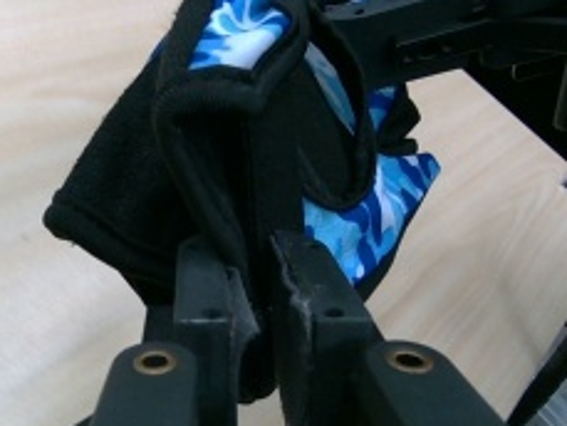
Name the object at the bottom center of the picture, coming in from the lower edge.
a black robot gripper

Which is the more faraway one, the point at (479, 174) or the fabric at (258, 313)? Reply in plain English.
That's the point at (479, 174).

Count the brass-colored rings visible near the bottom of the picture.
two

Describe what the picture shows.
Black gripper jaws hold a black fabric item with a blue and white camouflage pattern above a light wood-grain surface, with another dark mechanical part at the upper right.

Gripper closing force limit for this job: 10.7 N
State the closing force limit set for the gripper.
10.7 N

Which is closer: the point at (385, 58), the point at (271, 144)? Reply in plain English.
The point at (271, 144) sits closer.

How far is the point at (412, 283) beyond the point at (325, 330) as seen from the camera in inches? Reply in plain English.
Looks like 8.8 in.

